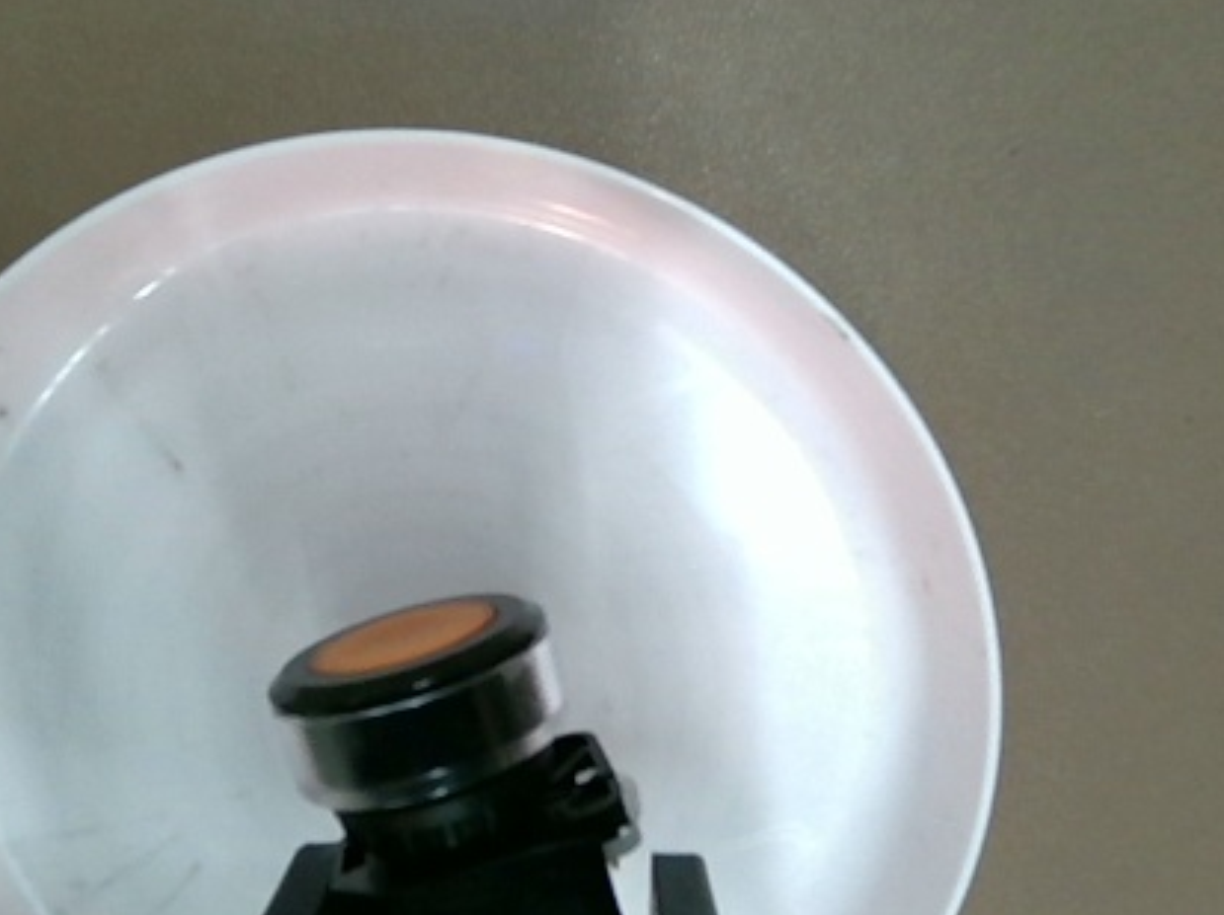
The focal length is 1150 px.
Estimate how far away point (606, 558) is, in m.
0.190
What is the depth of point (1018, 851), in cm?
20.5
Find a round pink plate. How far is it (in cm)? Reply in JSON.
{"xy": [48, 558], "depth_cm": 18.7}
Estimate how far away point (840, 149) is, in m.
0.183
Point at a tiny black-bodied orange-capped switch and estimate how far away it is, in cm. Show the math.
Position in the image: (425, 715)
Endpoints: (297, 736), (552, 668)
Span in the image = sqrt((552 - 297)^2 + (736 - 668)^2) = 264 px
Physical span: about 3.2 cm
Depth = focal length * physical span / span in the image = 1150 * 3.2 / 264 = 13.9 cm
